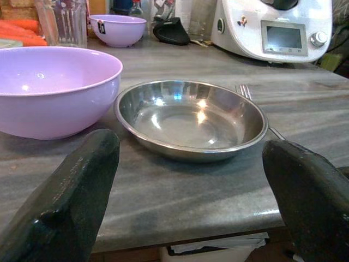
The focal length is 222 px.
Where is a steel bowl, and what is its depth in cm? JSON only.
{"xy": [190, 117], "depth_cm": 26.7}
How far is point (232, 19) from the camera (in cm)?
51.5
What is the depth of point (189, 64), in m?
0.487
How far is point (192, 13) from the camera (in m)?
0.690
